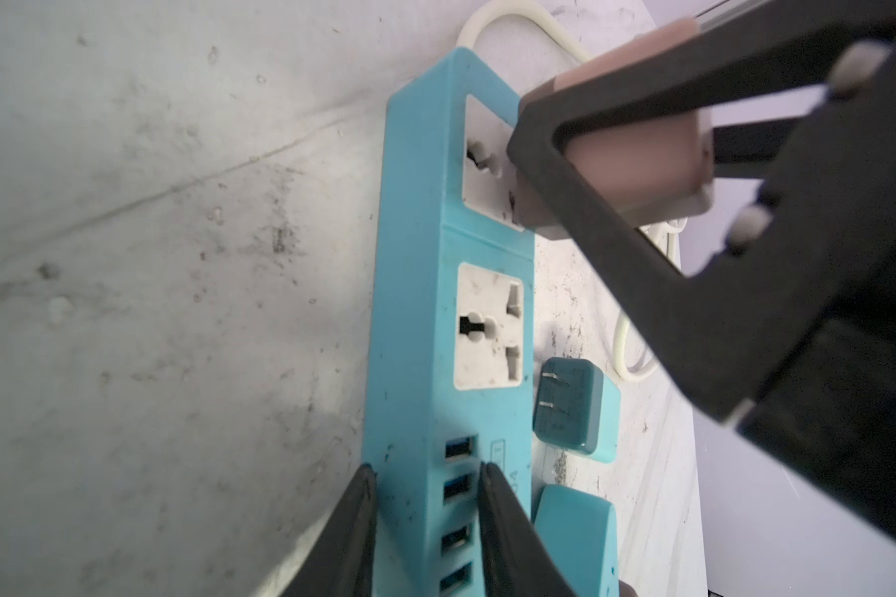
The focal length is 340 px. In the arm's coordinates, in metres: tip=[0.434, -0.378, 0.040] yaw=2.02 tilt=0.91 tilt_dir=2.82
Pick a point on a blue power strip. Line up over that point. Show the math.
Blue power strip: at (436, 428)
Where the gripper would land: (427, 488)
Gap right in the image ≈ -0.005 m (measured in the arm's xy plane; from this camera angle, the point appears right of the landing spot)
Gap up in the image ≈ 0.017 m
Image right, in the arm's axes = (cos(yaw), sin(yaw)) = (cos(2.02), sin(2.02)) = (-0.434, 0.901)
Image up, in the arm's axes = (-sin(yaw), cos(yaw)) = (-0.901, -0.434)
Move = gap right * image right + gap up * image up = -0.005 * (-0.434, 0.901) + 0.017 * (-0.901, -0.434) = (-0.013, -0.012) m
Goal = tip + move = (0.434, -0.378) + (-0.013, -0.012) = (0.421, -0.390) m
Length of the move = sqrt((-0.013)^2 + (-0.012)^2) = 0.018 m
Lined up before moving (within 0.02 m)? 0.018 < 0.02, so yes
